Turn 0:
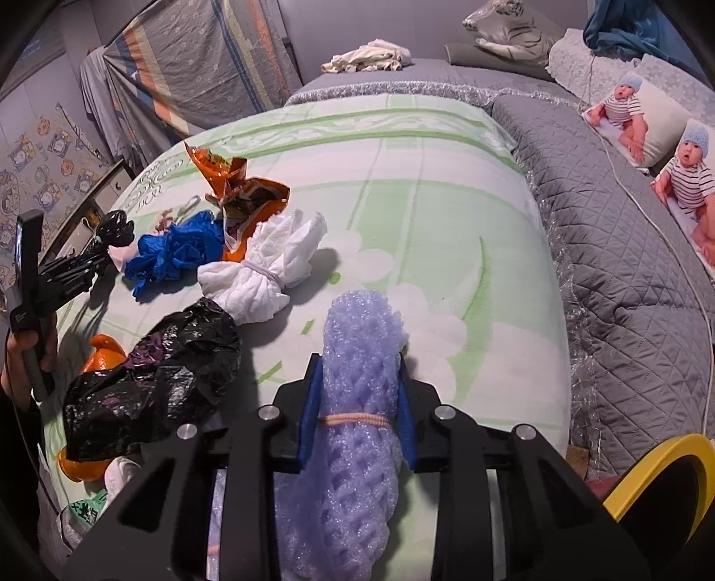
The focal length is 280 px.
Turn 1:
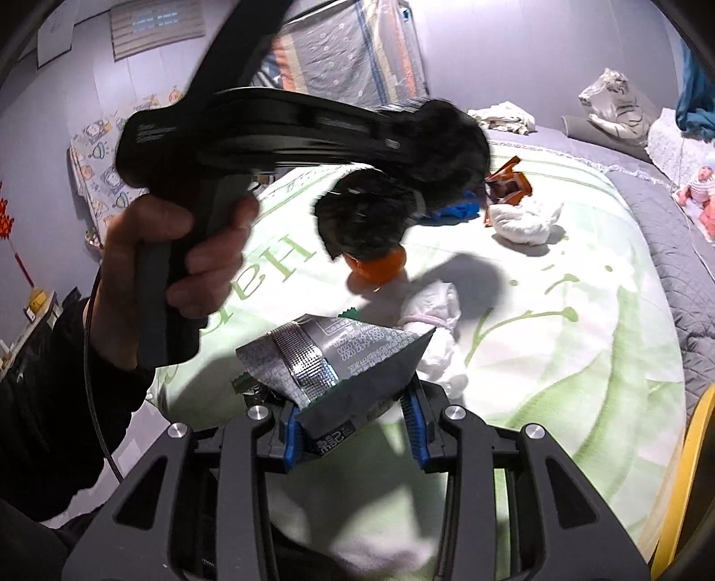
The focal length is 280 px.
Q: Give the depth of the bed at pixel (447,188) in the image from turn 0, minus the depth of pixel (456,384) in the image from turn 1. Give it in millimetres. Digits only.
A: 85
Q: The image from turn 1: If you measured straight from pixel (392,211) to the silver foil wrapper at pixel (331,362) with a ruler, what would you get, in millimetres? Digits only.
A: 109
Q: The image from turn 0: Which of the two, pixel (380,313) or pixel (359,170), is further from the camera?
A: pixel (359,170)
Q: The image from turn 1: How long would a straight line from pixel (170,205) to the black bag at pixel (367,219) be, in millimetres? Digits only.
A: 114
